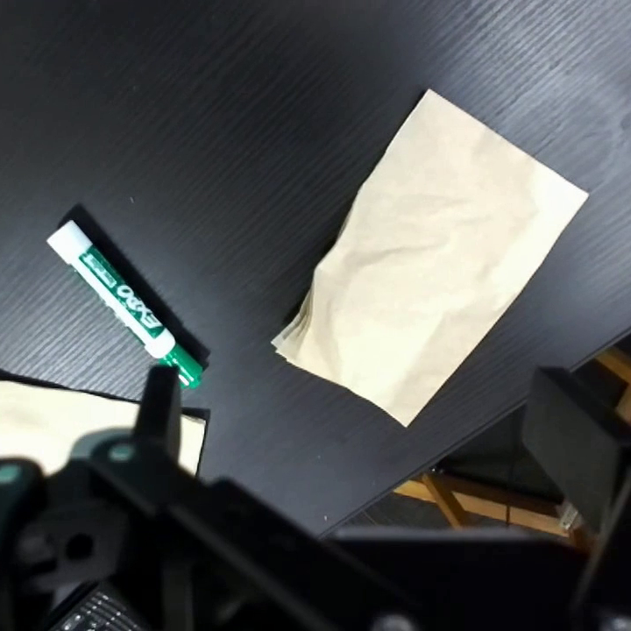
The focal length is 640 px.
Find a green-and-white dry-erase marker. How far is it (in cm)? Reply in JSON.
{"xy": [72, 244], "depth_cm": 35.5}
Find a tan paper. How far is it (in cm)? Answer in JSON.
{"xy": [465, 209], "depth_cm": 34.7}
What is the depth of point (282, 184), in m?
0.35
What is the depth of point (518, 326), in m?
0.37
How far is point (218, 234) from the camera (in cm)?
36.3
